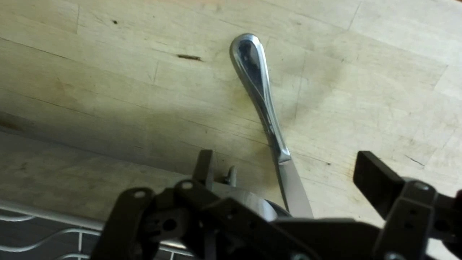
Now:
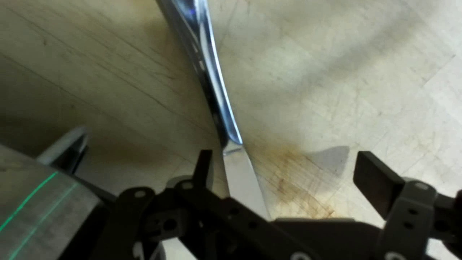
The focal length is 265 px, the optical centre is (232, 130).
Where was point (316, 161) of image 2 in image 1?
[376, 154]
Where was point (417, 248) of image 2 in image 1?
on the gripper
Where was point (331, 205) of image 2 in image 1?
hidden
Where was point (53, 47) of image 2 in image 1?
[209, 132]
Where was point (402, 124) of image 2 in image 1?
[428, 115]
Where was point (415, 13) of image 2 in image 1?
[410, 52]
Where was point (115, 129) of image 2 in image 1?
[247, 167]
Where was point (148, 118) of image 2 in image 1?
[264, 156]
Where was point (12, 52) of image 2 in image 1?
[190, 141]
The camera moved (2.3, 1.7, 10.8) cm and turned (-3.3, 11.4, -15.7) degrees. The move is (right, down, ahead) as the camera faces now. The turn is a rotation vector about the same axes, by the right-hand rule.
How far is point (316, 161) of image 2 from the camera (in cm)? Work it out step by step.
Same point in image 1: (376, 154)
Lens distortion: small
With the camera's turn undone = (376, 154) rotated by (3.3, -11.4, 15.7) degrees = (305, 166)
Disparity in x = 305 - 316 = -11 px
Pixels from centre = 305 - 232 = 73 px
Depth = (focal length * move right - pixels from centre * move ahead) / disparity = (265 * 2.3 - 73 * 10.8) / (-11) = (609.5 - 788.4) / (-11) = -178.9 / (-11) = 16.3 cm
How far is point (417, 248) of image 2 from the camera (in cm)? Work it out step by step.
Same point in image 1: it moves with the camera, so can't triangulate
Depth: about 7.2 cm
